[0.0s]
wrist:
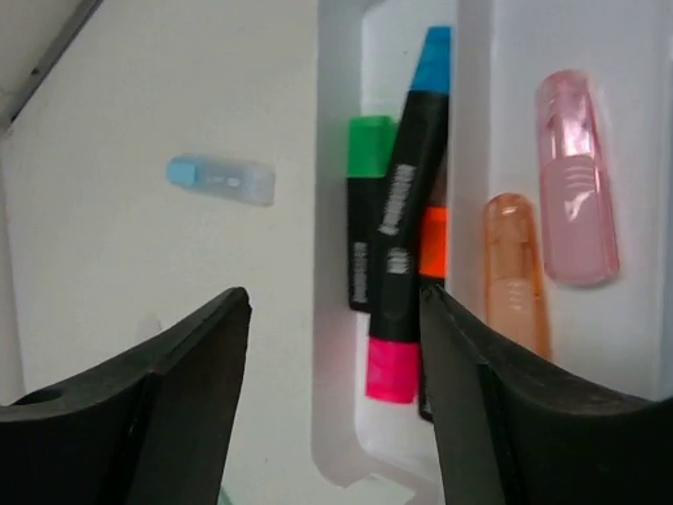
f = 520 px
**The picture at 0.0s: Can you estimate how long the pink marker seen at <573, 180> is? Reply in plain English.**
Along its longest axis, the pink marker seen at <573, 180> measures 8.7cm.

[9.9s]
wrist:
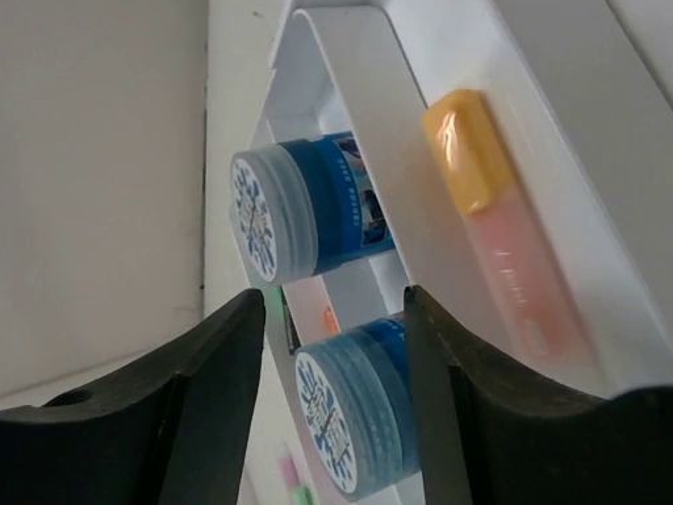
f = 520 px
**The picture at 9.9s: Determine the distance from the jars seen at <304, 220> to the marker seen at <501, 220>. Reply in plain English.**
The straight-line distance between the jars seen at <304, 220> and the marker seen at <501, 220> is 7.8cm.

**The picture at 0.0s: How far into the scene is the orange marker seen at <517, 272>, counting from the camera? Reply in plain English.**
From the lens, the orange marker seen at <517, 272> is about 22.0cm away.

